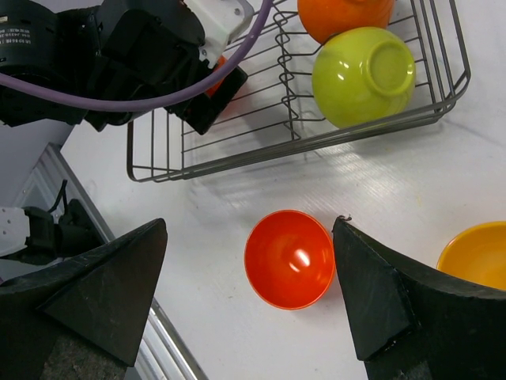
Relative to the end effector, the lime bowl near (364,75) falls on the right.
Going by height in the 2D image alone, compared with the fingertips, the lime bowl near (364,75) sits higher.
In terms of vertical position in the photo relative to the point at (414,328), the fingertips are further up.
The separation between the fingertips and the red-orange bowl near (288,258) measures 25.8 centimetres.
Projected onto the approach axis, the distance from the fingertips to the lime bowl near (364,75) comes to 18.1 centimetres.
